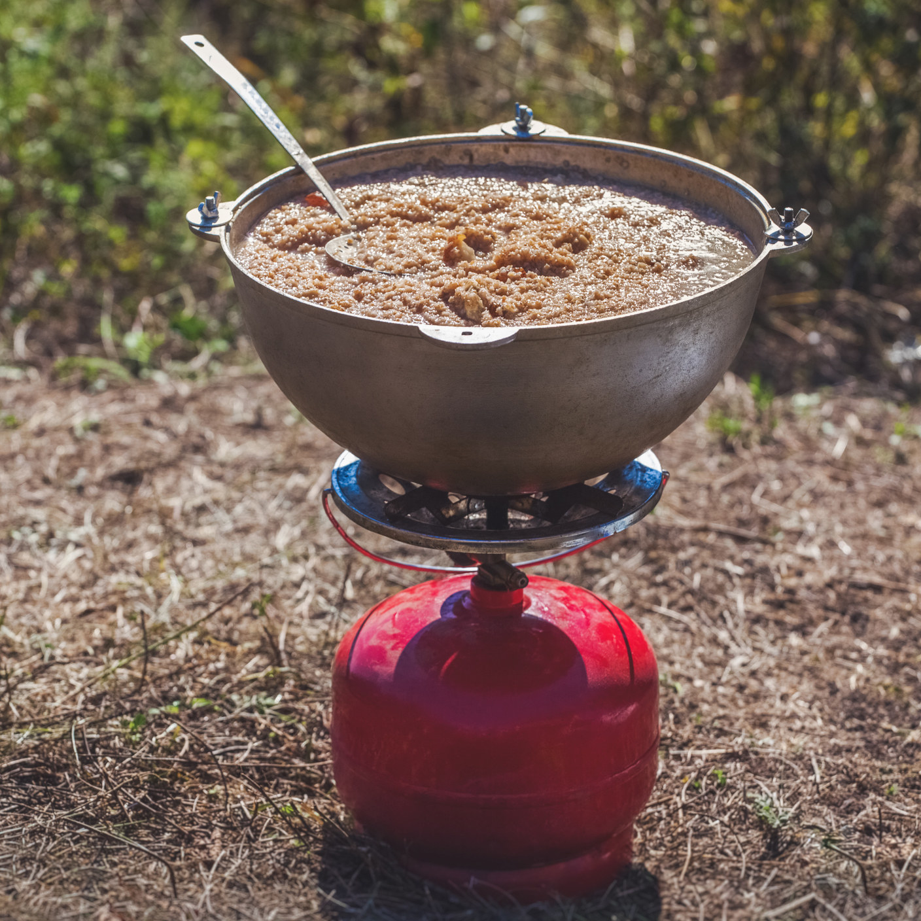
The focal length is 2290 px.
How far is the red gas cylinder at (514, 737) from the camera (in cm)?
149.1
